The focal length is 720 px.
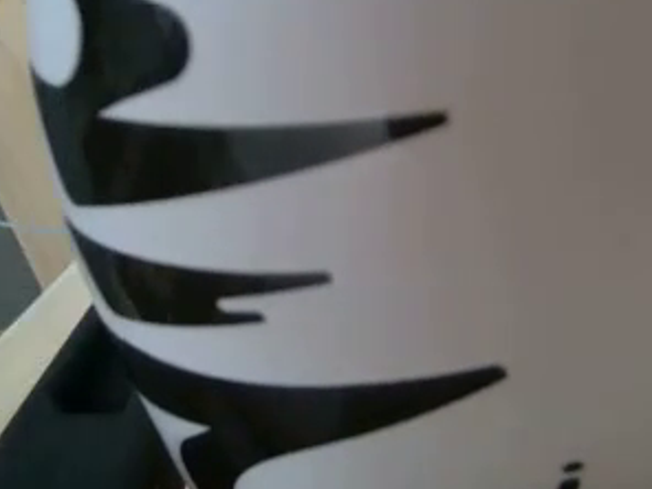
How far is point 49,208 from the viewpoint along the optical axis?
133.2cm

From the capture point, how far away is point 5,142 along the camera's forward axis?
1370 millimetres

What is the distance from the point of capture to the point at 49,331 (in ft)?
1.70

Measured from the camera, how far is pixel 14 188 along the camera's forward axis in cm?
137.2
